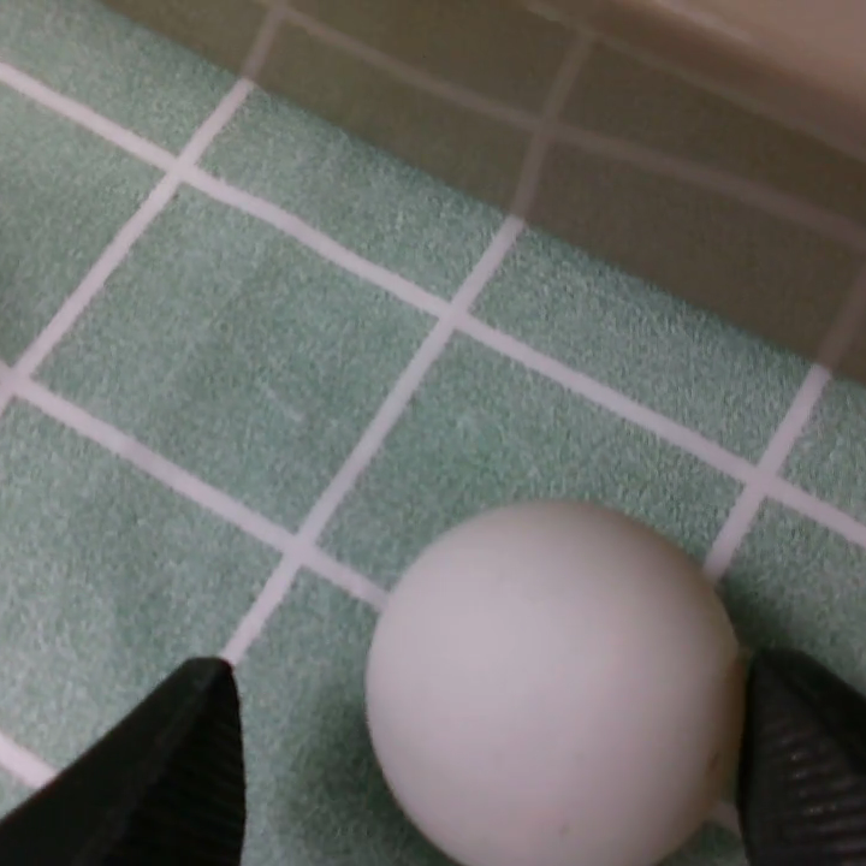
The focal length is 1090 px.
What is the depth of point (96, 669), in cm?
13.7
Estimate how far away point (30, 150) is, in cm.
16.2
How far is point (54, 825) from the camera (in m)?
0.083
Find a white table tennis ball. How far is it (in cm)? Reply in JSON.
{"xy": [556, 683], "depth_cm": 10.1}
